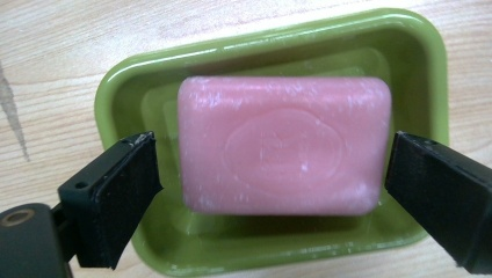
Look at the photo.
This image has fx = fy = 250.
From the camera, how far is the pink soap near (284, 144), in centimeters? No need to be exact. It's about 9 centimeters away.
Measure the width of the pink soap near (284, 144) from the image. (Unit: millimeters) Looks like 49 millimeters.
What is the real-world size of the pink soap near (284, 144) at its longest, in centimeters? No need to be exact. 7 centimeters or so.
